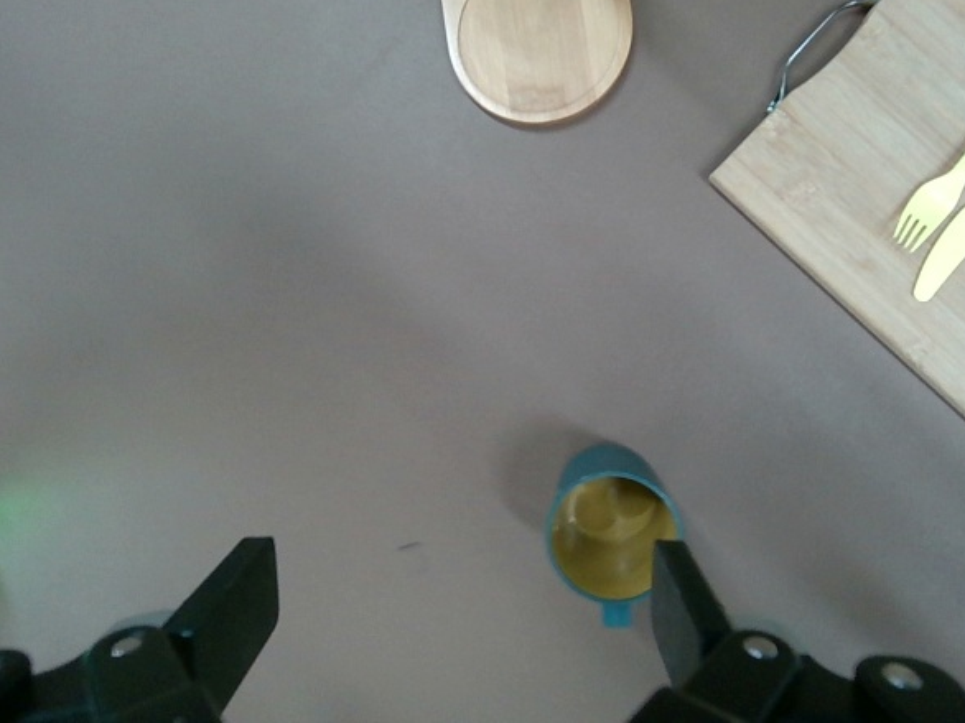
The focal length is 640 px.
Q1. If the cup slid a bit rightward in the camera's view, would the room between it and the gripper become larger or smaller?
1: smaller
2: larger
A1. 2: larger

Q2. Reading the camera's view from left to right, is the gripper reached after the cup?
1: yes
2: no
A2. 2: no

